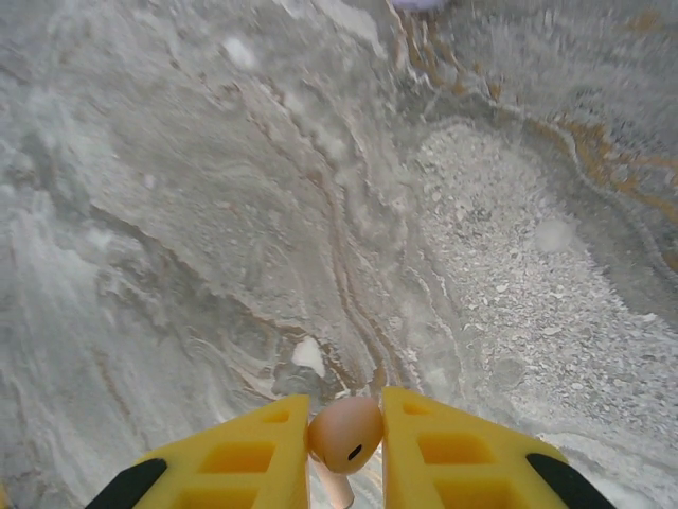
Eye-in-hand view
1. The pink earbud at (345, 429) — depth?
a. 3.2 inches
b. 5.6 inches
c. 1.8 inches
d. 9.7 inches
a. 3.2 inches
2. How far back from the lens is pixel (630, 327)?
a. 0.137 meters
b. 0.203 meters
a. 0.137 meters
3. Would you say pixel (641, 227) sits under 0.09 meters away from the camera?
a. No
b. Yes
a. No
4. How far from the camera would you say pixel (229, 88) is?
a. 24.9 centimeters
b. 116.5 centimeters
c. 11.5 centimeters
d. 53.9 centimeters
a. 24.9 centimeters
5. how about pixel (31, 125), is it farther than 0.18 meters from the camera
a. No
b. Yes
b. Yes
